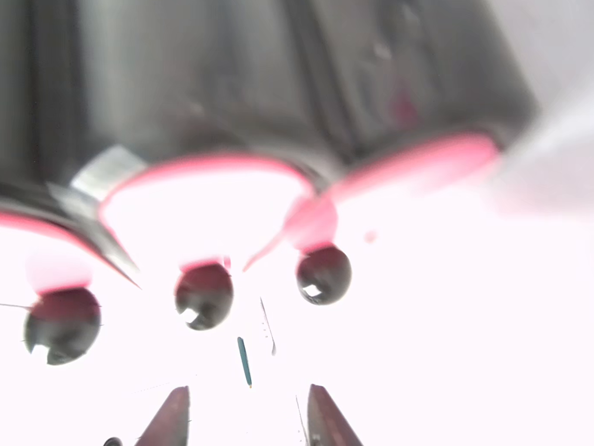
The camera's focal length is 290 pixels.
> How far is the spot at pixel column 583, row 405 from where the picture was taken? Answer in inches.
about 3.7 inches
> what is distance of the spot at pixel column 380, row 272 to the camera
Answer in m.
about 0.167 meters
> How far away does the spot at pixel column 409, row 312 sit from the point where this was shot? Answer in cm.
about 15.1 centimeters
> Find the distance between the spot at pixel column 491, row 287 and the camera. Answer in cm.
about 11.3 centimeters
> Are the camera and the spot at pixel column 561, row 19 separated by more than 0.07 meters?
yes
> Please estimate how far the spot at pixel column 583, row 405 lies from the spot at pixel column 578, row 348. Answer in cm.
about 1.5 centimeters
